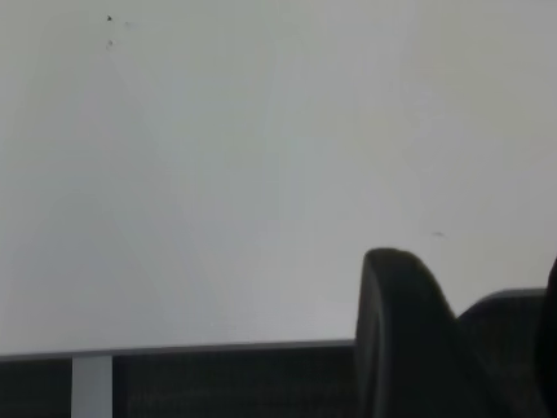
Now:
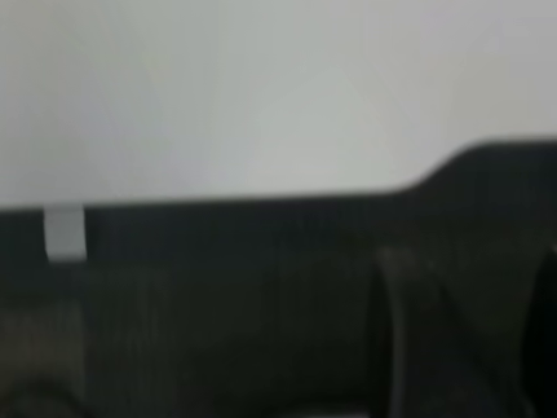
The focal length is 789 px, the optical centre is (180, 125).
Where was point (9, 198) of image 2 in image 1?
[48, 347]
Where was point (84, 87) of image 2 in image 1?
[123, 240]
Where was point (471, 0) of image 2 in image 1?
[479, 163]
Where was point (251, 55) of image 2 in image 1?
[277, 211]
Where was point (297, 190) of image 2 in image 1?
[327, 341]
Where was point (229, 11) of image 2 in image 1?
[256, 172]
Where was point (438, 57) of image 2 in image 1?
[454, 214]
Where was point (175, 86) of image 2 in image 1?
[207, 239]
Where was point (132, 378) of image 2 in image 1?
out of view
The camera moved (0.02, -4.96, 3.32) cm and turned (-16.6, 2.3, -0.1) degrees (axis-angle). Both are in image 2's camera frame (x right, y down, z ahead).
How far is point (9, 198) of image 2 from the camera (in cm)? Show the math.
Same point in image 1: (48, 347)
Lens distortion: small
Without the rotation = (48, 347) rotated by (16.6, -2.3, 0.1) degrees = (20, 113)
Parallax in y = 113 - 198 = -85 px
Pixels from centre = 113 - 125 = -12 px
Depth = (focal length * move down - pixels from centre * move ahead) / parallax = (789 * (-4.96) - (-12) * 3.32) / (-85) = (-3913.44 - (-39.84)) / (-85) = -3873.6 / (-85) = 45.6 cm
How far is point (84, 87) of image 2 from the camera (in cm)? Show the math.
Same point in image 1: (123, 240)
Lens distortion: small
Without the rotation = (123, 240) rotated by (16.6, -2.3, 0.1) degrees = (91, 10)
Parallax in y = 10 - 87 = -77 px
Pixels from centre = 10 - 125 = -115 px
Depth = (focal length * move down - pixels from centre * move ahead) / parallax = (789 * (-4.96) - (-115) * 3.32) / (-77) = (-3913.44 - (-381.8)) / (-77) = -3531.64 / (-77) = 45.9 cm
